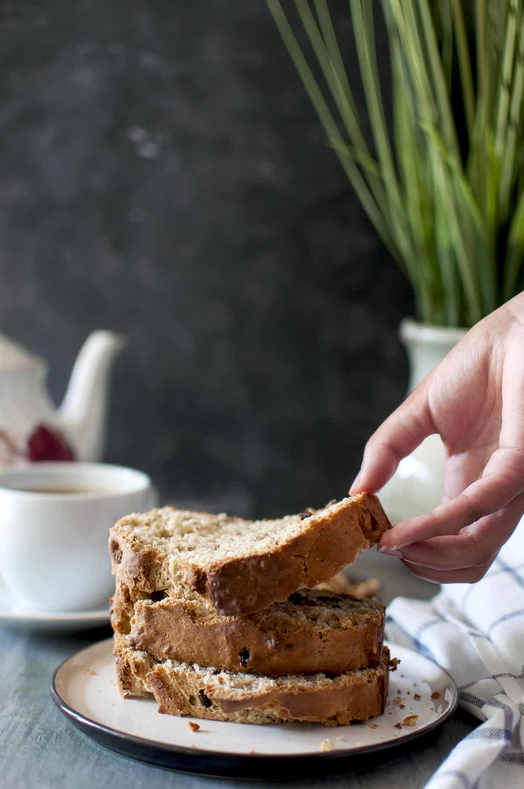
What's the actual width across the stack of bread slice?

A grasp on the stack of bread slice requires a jaw opening of about 12.0 centimeters.

How far do you reckon the white ceramic vase near <430, 453> is from the stack of bread slice near <249, 614>?

As the crow flies, the white ceramic vase near <430, 453> to the stack of bread slice near <249, 614> is 23.1 centimeters.

which one closer to camera, the stack of bread slice or the white ceramic vase?

Of the stack of bread slice and the white ceramic vase, the camera is closer to the stack of bread slice.

